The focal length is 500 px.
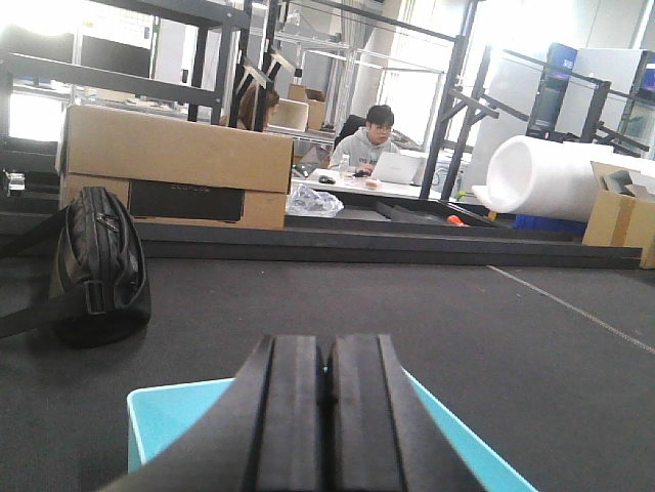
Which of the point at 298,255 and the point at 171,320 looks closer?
the point at 171,320

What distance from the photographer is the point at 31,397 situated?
580 mm

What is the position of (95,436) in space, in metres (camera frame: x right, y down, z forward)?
(-0.232, 0.224, 0.536)

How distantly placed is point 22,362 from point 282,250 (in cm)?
62.7

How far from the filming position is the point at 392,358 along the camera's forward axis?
10.1 cm

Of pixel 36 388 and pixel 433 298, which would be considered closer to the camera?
pixel 36 388

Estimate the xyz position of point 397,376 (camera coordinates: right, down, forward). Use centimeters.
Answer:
(1.6, 2.9, 9.6)

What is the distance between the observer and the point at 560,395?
80.2 cm

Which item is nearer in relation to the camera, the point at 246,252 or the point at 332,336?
the point at 332,336

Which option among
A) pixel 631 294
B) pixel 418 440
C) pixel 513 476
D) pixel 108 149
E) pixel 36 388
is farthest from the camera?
pixel 631 294

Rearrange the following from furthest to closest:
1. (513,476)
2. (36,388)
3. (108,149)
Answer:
(108,149) → (36,388) → (513,476)

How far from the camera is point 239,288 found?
3.135 ft

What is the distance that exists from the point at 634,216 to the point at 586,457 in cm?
147.2

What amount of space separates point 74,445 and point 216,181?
2.236 ft

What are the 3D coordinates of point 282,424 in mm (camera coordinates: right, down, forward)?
(-5, 33, 83)

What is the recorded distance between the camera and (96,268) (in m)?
0.69

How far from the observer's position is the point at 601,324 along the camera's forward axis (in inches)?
45.09

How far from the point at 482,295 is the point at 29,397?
0.95 metres

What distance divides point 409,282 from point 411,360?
0.38 meters

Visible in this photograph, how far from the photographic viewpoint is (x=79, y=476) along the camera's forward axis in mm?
479

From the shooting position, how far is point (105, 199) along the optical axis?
799 millimetres

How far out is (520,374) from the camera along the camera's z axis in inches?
33.08

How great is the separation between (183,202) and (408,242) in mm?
580
